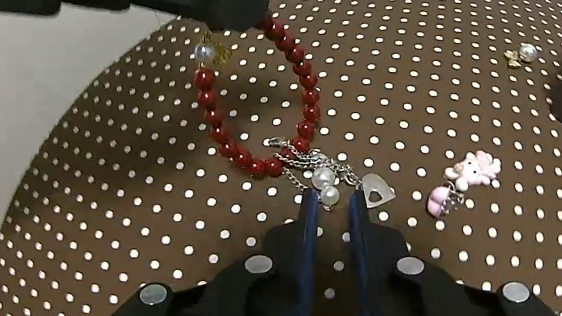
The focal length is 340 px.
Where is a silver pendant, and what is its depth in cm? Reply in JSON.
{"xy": [379, 193], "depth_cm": 13.8}
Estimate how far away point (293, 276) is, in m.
0.076
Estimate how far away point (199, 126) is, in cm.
16.1
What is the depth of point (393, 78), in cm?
17.8
